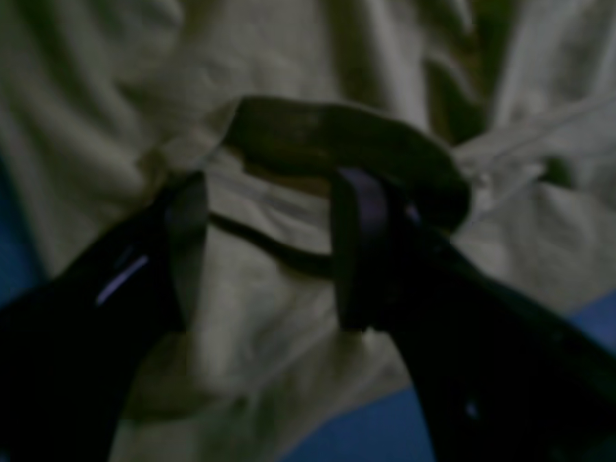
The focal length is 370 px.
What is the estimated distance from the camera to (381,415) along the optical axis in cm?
19.3

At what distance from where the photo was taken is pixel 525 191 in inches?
7.86

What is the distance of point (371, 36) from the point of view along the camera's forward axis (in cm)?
18.3

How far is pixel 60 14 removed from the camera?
15.3cm

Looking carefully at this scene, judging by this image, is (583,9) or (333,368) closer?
(333,368)

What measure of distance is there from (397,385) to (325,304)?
0.06 meters

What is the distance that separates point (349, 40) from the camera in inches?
7.24

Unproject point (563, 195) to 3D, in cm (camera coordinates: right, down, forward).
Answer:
(13.5, -1.9, 20.7)

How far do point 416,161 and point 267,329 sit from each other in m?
0.09

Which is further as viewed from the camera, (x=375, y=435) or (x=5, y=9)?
(x=375, y=435)

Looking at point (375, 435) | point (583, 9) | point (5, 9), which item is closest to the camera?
point (5, 9)

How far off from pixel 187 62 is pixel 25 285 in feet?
0.40

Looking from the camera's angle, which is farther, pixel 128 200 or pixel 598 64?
pixel 598 64

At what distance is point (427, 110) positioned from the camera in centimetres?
20.0

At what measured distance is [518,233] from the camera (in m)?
0.20

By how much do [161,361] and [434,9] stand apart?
0.685ft

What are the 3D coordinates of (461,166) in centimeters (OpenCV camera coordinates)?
(6.0, -2.5, 15.2)

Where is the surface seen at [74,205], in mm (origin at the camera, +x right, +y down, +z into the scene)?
(-100, -11, 153)

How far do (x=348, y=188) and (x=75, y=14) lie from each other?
15.0 cm

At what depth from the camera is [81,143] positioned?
15.1 cm

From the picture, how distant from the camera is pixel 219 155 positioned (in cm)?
16.7

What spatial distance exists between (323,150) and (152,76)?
84mm

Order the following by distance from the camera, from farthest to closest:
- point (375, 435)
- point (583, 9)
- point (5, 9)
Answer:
1. point (583, 9)
2. point (375, 435)
3. point (5, 9)
